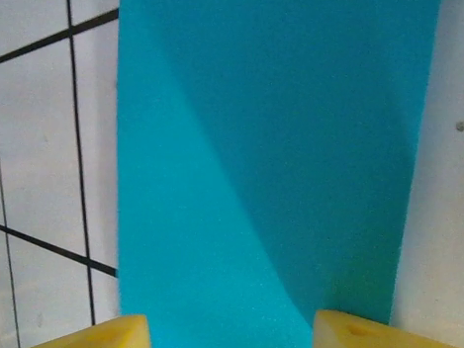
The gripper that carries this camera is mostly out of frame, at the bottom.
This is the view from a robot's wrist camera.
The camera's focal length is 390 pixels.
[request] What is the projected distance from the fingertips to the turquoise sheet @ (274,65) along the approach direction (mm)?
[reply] About 29 millimetres
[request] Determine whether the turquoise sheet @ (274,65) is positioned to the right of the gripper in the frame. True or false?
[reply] True
